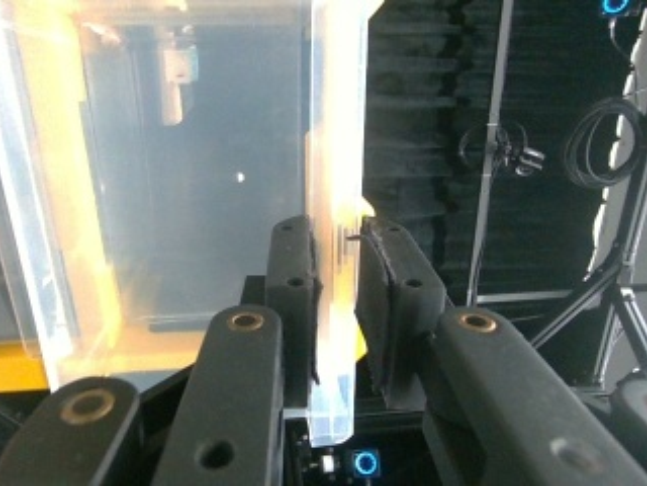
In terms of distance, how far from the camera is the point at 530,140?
6.807 ft

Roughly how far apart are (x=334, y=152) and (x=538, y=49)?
2.287 metres

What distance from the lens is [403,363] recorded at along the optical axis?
8.4cm

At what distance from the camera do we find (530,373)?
62 millimetres

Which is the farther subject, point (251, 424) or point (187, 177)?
point (187, 177)

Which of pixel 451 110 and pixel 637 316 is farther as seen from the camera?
pixel 451 110

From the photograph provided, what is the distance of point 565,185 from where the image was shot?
7.381 ft

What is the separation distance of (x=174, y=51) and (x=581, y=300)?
1483 mm

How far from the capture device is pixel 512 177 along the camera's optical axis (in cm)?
218.4

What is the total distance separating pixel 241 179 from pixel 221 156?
0.011m

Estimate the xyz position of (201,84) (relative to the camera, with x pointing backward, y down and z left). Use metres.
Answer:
(-0.140, -0.051, 0.040)

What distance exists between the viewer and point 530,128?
2.067m

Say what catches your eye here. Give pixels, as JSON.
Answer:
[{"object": "clear drawer", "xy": [176, 173]}]

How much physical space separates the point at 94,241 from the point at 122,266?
0.015 meters

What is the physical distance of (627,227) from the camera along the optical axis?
50.67 inches

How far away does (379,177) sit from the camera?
2.053 m

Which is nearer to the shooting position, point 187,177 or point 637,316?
point 187,177

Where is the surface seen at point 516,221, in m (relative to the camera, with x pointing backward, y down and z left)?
(-2.263, -0.107, -0.969)
